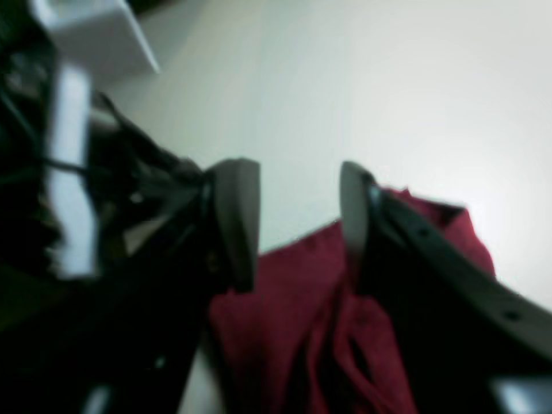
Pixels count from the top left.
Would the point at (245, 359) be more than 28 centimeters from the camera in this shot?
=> nope
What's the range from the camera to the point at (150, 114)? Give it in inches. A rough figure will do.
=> The depth is 12 inches.
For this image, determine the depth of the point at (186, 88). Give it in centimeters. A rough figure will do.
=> 32 centimeters, roughly.
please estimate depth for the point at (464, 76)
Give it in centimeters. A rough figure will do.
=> The camera is 26 centimeters from the point at (464, 76).
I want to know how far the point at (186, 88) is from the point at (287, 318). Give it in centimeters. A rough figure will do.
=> About 24 centimeters.
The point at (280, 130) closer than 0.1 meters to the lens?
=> nope
